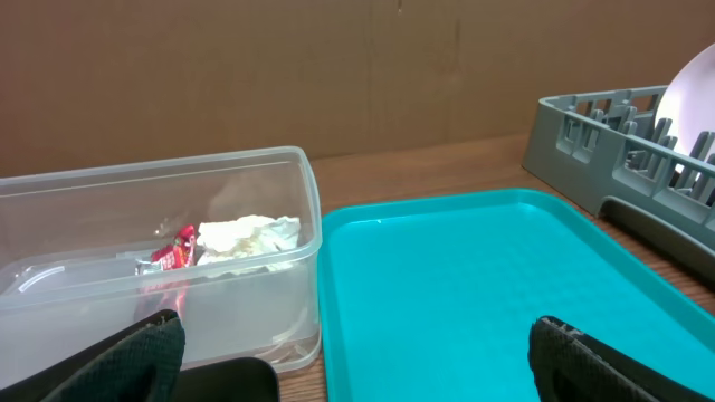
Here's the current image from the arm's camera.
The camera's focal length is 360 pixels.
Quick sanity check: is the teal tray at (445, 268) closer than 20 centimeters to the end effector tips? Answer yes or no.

no

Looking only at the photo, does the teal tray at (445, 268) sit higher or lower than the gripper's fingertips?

higher

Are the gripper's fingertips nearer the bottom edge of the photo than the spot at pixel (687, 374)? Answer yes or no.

no

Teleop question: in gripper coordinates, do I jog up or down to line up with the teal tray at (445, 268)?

down

